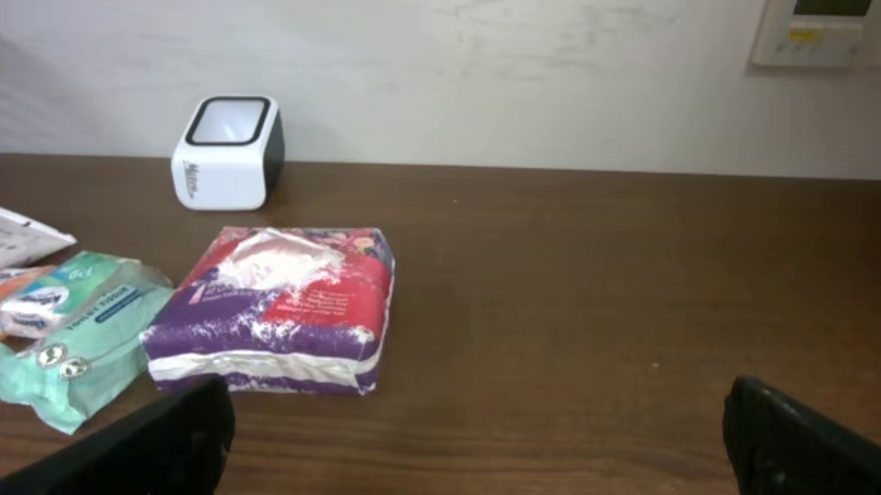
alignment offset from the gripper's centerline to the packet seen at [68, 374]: left: 22 centimetres; down: 12 centimetres
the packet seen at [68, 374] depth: 27 centimetres
